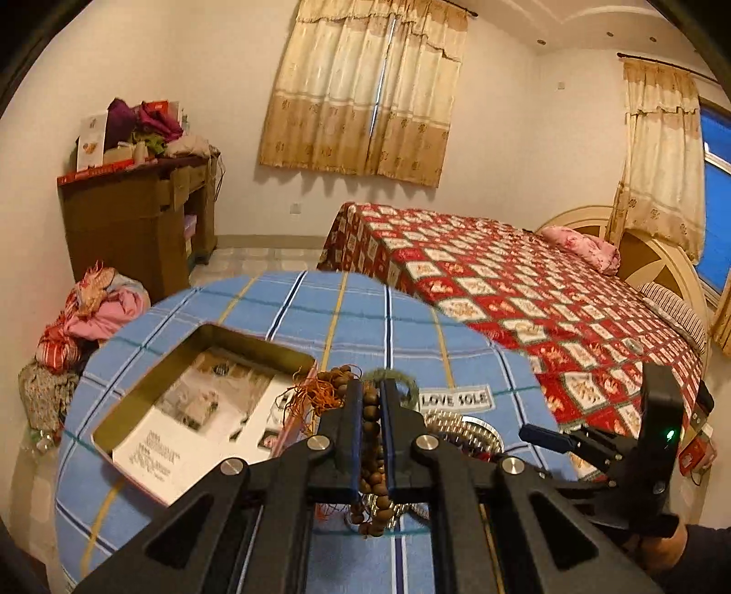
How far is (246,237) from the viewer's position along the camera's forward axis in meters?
2.091

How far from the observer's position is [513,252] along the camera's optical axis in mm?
1083

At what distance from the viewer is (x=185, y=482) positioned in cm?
16.6

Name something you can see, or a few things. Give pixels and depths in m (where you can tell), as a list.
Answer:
- open pink tin box (206, 402): 0.244 m
- brown wooden bead necklace (373, 439)

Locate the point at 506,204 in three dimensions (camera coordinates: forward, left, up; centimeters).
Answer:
(247.5, -141.1, 113.2)

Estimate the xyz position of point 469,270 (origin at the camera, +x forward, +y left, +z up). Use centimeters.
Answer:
(71.4, -27.1, 12.0)

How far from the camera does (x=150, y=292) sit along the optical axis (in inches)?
38.78

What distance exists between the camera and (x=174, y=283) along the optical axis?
111.2cm

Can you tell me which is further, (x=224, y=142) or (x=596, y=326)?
(x=224, y=142)

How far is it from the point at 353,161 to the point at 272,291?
1.881 metres

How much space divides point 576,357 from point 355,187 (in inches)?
82.77

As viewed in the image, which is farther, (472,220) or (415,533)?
(472,220)

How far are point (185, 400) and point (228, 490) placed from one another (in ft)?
0.788

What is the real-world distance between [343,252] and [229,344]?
1.116 meters

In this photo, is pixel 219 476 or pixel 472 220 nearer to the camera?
pixel 219 476

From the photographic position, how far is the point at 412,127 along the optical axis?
1.871 metres

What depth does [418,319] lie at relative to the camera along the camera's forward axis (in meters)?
0.441

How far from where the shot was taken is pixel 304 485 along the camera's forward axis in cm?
6.3
